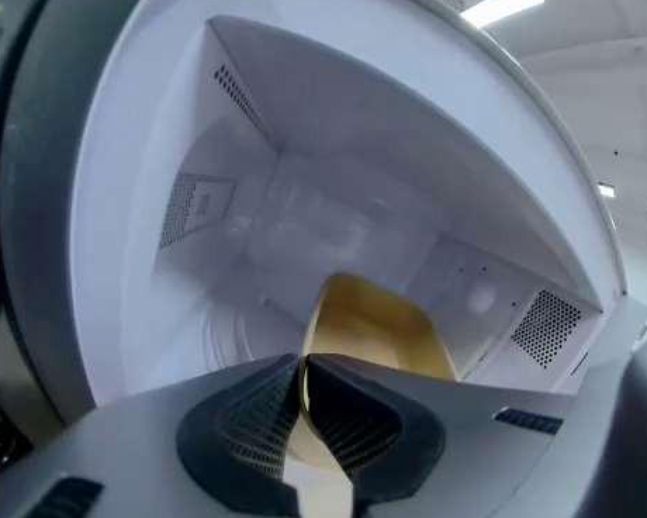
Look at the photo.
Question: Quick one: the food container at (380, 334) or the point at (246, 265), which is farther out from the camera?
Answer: the point at (246, 265)

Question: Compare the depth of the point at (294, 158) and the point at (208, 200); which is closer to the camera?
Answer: the point at (208, 200)

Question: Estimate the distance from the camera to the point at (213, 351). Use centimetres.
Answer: approx. 14.6 centimeters

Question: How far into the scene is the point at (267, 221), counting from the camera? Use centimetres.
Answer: approx. 29.5 centimeters

